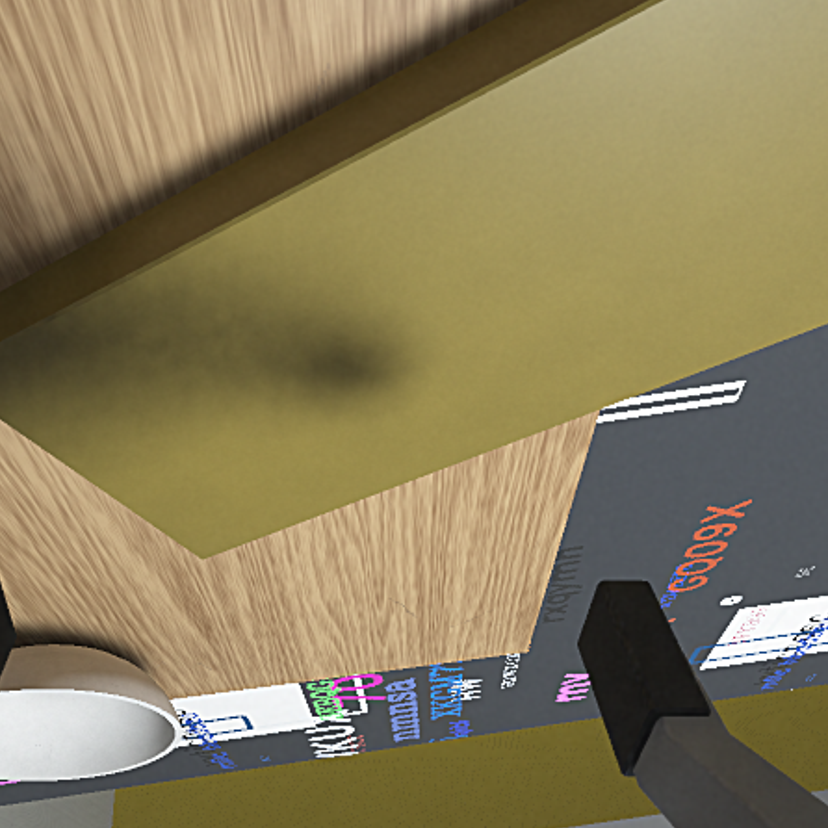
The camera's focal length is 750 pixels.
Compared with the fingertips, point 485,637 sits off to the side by 0.083 m right.
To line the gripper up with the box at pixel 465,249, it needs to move 0.035 m right.
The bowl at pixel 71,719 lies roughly 0.286 m from the fingertips.
